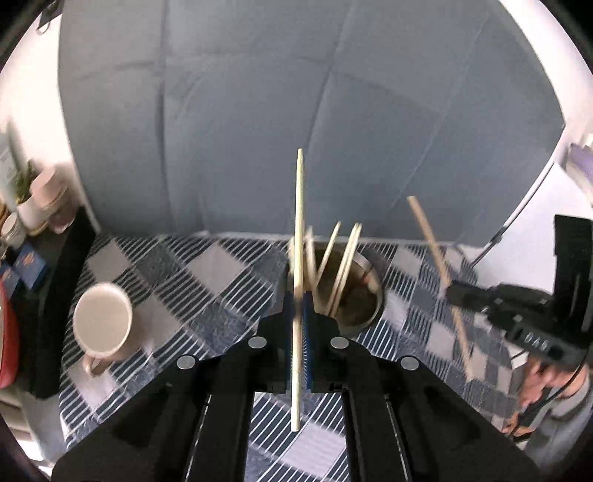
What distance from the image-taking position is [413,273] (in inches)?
18.86

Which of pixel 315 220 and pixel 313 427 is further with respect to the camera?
pixel 315 220

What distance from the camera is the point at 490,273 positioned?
585 millimetres

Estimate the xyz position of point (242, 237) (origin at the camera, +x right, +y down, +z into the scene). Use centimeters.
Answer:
(-9.9, -0.7, 42.2)

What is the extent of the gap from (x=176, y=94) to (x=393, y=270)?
1.665 ft

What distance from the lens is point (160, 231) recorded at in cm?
37.1

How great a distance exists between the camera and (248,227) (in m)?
0.409

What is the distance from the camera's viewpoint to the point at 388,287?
0.433 meters

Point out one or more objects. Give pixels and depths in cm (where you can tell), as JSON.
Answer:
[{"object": "grey-blue padded wall", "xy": [297, 111], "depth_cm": 25.2}, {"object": "dark round holder", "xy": [365, 315]}, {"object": "counter", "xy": [208, 267], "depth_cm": 36.4}, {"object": "beige mug", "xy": [104, 323]}]

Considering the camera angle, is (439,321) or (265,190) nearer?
(265,190)

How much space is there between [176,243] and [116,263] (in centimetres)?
12.5

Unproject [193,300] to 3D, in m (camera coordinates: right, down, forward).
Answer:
(-0.158, 0.091, 0.320)

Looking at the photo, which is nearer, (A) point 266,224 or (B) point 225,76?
(B) point 225,76

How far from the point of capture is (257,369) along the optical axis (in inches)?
2.81

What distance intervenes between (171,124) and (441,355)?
23.90 inches

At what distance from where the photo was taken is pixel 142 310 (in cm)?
28.1

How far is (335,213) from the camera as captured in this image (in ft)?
1.353

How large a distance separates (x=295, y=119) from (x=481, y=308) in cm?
28.7
